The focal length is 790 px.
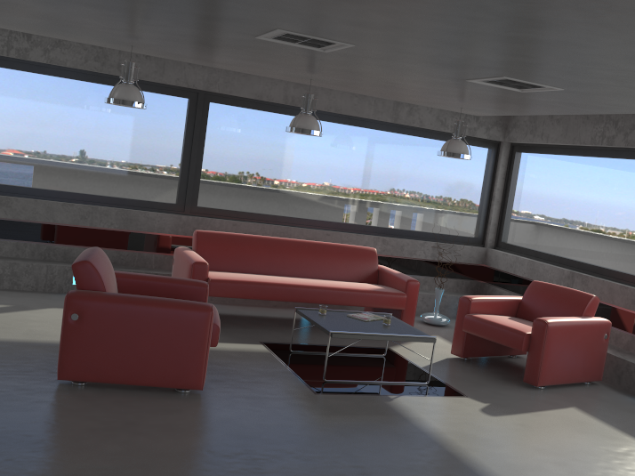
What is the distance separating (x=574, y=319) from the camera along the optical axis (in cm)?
745

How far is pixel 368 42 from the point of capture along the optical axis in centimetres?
526

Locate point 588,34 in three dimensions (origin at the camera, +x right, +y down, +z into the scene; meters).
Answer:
(1.38, -1.04, 3.98)

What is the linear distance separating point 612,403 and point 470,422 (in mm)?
1919

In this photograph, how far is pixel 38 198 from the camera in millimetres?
8981

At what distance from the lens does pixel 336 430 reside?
5.44m

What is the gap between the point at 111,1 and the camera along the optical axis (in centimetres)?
516

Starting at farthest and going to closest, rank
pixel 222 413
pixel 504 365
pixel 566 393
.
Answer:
pixel 504 365
pixel 566 393
pixel 222 413

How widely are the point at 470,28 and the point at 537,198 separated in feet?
20.9

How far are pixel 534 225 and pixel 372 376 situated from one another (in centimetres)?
431

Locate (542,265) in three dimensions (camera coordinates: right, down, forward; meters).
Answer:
(2.81, 0.35, 9.76)

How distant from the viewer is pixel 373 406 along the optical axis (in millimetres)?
6104

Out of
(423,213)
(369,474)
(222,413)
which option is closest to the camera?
(369,474)

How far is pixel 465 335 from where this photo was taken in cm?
801

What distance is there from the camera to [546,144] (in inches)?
398

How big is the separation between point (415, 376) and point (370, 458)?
2.28m

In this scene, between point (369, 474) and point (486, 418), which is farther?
point (486, 418)

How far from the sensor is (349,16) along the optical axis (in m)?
4.46

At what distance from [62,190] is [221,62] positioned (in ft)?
8.67

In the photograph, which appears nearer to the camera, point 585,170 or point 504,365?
point 504,365

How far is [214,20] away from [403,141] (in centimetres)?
550

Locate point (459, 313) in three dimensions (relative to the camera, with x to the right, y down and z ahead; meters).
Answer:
(1.47, 0.78, 8.08)

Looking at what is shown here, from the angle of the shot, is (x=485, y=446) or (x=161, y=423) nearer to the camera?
(x=161, y=423)
